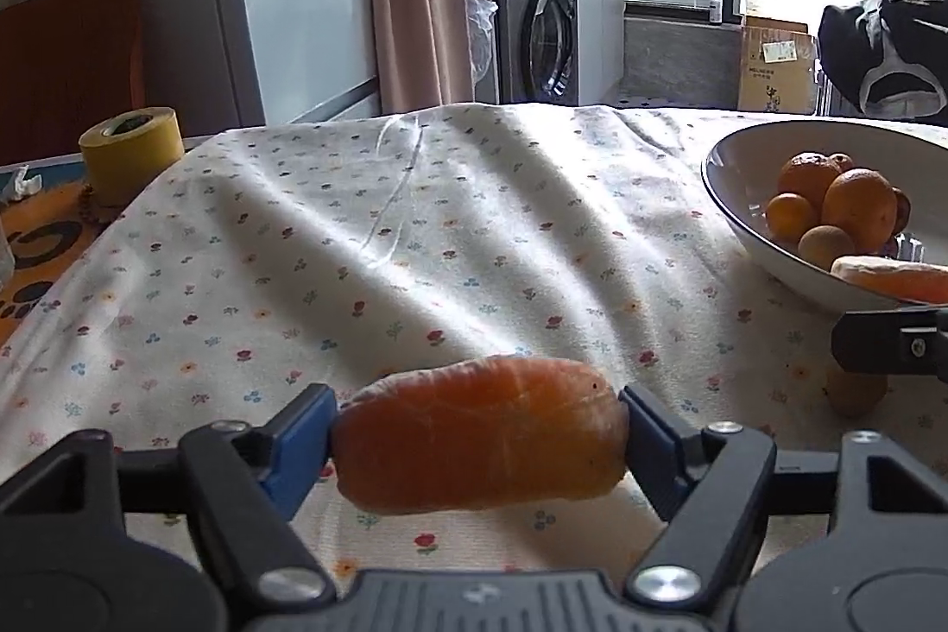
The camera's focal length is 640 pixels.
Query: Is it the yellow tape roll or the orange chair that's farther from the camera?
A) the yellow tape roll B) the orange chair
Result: B
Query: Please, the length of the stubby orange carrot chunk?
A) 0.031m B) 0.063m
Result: B
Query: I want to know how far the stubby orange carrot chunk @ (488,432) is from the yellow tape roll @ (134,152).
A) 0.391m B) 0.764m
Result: A
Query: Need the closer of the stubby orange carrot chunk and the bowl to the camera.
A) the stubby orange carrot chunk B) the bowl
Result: A
